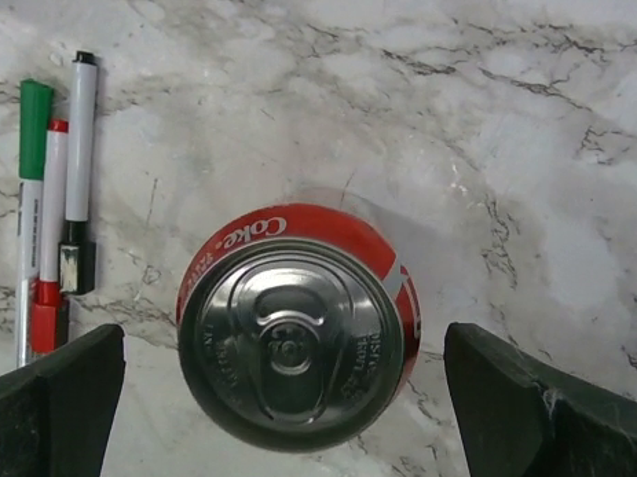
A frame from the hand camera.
What's the straight distance from the surface at (374, 33) over to the surface at (406, 476)? Reply in plain English.
Somewhere around 200 millimetres.
The surface at (171, 194) is how far from the camera? Reply in plain English.
Depth: 240 millimetres.
Depth estimate for the surface at (259, 156), please. Reply in plain English.
About 235 millimetres.
closest to cam between the surface at (542, 254) and the surface at (273, 422)? Reply in plain English.
Pretty sure it's the surface at (273, 422).
does the camera sit more than 500 millimetres from the surface at (636, 105)
(Y/N)
N
Judge whether the surface at (406, 476) lies more than 500 millimetres away from the camera. (Y/N)
N
